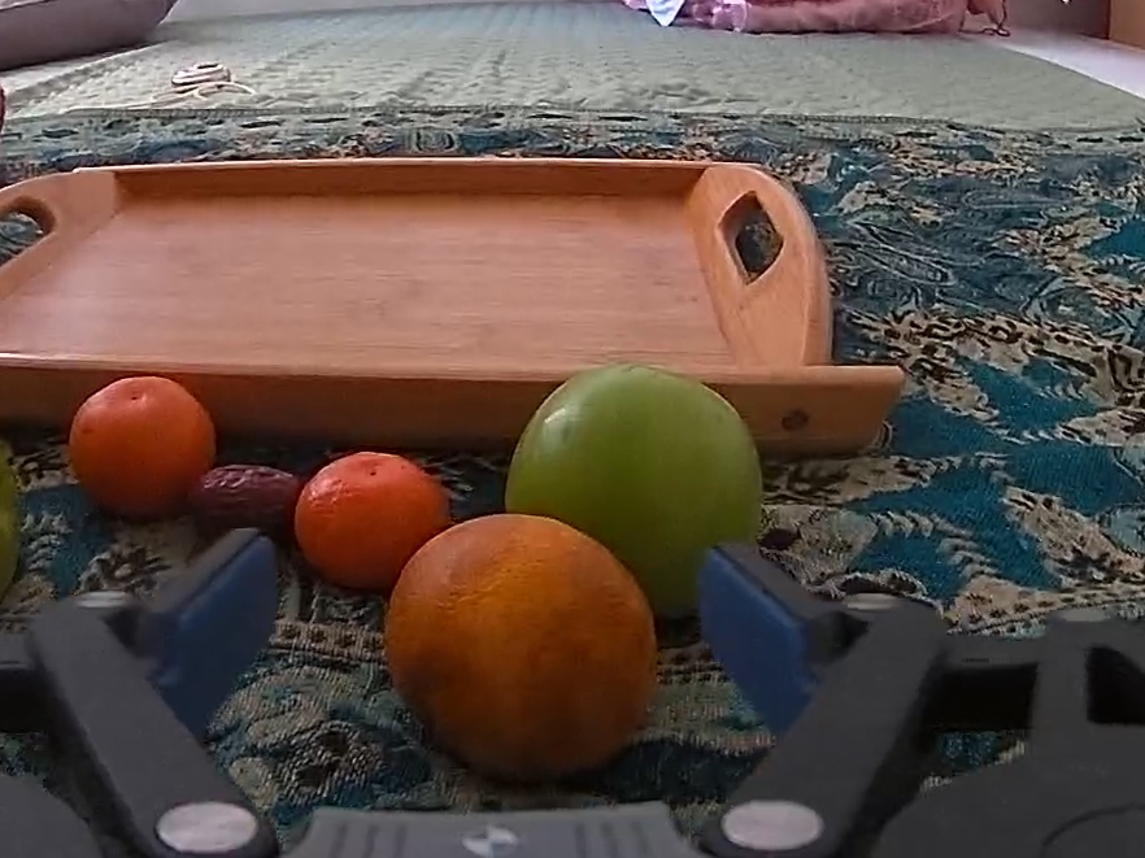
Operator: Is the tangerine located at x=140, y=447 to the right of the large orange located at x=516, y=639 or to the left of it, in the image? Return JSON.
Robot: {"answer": "left"}
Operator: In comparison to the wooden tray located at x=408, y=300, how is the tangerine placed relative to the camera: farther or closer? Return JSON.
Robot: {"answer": "closer"}
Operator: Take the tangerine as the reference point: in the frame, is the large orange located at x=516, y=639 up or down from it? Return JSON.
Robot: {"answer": "down"}
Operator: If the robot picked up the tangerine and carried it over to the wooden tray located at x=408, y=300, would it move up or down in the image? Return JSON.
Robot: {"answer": "up"}
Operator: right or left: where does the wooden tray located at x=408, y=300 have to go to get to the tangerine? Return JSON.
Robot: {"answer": "left"}
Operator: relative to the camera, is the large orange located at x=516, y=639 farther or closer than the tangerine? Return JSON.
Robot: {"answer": "closer"}
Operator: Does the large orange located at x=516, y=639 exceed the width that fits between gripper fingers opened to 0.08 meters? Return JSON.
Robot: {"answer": false}
